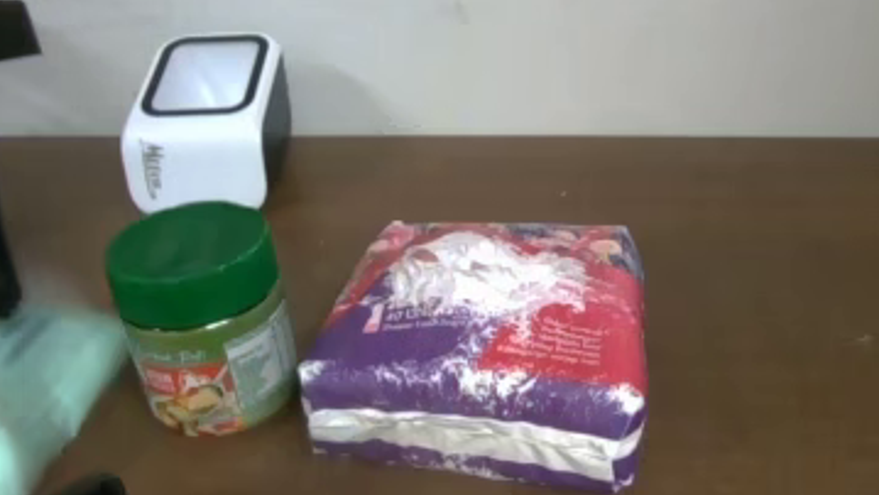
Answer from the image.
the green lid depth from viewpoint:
12 inches
